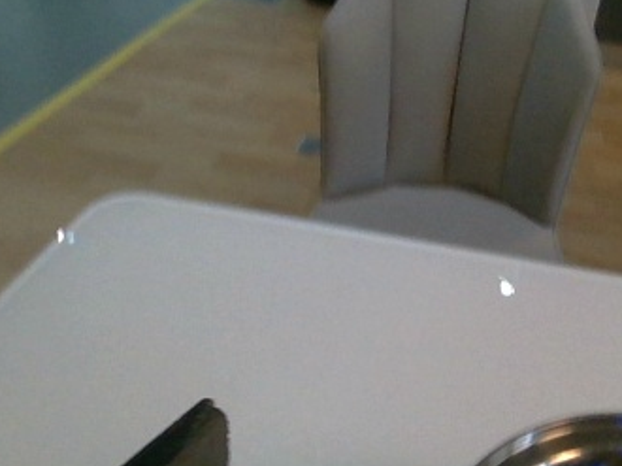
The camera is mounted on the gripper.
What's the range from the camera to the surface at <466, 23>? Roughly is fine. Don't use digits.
Four feet
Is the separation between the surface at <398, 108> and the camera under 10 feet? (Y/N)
Y
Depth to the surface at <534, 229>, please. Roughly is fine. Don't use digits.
Four feet
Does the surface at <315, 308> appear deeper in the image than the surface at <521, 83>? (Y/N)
N
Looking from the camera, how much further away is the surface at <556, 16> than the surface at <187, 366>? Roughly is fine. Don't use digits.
Two feet
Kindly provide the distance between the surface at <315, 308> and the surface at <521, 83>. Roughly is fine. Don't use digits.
Three feet
